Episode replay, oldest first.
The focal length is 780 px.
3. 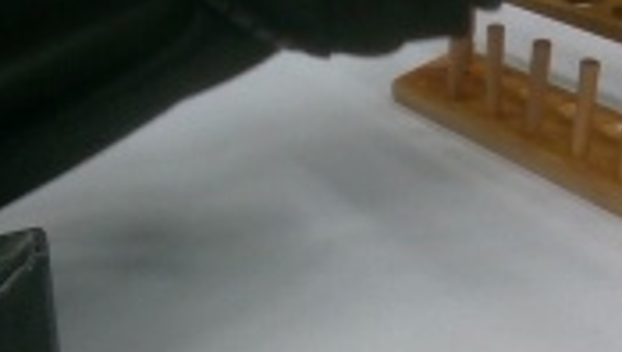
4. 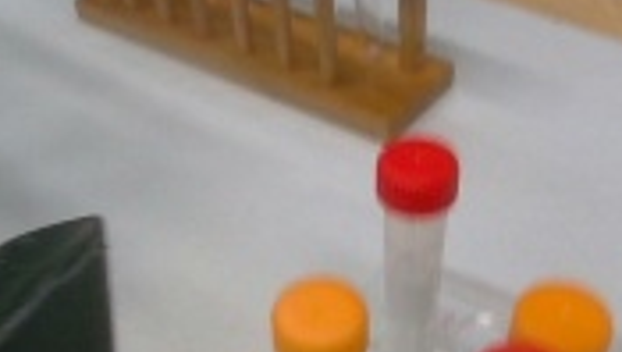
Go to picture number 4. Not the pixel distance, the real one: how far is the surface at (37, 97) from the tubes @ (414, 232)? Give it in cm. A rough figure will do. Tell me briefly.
Roughly 31 centimeters.
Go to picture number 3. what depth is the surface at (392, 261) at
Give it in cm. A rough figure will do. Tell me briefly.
Somewhere near 39 centimeters.
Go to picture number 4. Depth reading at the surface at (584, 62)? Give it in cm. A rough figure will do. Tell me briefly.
I'd estimate 45 centimeters.
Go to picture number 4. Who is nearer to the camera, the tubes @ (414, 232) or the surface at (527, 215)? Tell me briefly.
It's the tubes @ (414, 232).
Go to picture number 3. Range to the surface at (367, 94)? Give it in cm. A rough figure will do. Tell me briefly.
About 52 centimeters from the camera.
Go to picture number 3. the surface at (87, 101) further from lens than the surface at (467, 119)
no
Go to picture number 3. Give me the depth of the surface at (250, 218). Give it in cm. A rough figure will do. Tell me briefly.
The depth is 42 centimeters.
